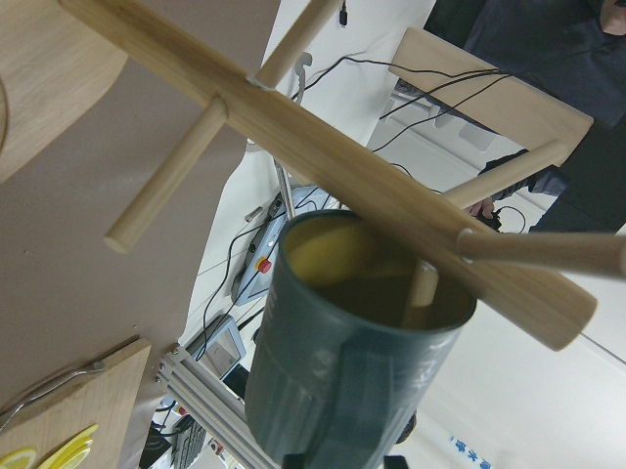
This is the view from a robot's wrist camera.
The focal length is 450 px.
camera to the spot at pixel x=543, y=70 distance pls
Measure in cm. 113.2 cm
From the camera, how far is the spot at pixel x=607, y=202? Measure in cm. 83.2 cm
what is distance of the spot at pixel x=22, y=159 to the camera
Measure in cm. 27.1 cm
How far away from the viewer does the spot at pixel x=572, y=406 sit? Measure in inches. 92.3 in
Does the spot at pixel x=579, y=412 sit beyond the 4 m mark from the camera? no
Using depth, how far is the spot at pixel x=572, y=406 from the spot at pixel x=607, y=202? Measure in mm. 1955 mm
